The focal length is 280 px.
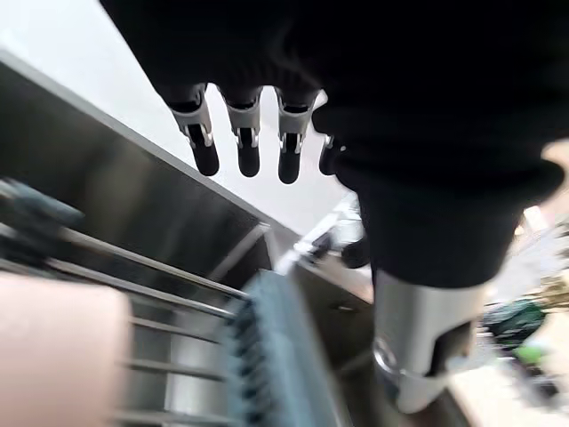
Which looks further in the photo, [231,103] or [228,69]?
[231,103]

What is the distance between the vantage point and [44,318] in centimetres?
10.3

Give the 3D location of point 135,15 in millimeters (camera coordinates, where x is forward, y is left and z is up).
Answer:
(61, 33, 47)

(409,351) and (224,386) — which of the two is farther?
(224,386)

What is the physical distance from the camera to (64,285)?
0.398ft

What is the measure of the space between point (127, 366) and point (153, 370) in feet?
0.067

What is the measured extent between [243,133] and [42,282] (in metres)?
0.120

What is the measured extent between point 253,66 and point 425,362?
0.295 ft

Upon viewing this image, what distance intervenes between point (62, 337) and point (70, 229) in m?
0.100

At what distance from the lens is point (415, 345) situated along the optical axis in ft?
0.242

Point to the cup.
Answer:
(53, 357)

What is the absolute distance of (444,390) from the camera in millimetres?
390

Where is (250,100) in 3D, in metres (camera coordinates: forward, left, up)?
(0.131, 0.018, 0.061)

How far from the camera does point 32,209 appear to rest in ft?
0.535

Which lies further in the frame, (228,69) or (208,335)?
(208,335)

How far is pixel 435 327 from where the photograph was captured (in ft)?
0.227

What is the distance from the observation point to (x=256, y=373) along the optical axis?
217 mm

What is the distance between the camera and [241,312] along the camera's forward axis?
0.885 ft
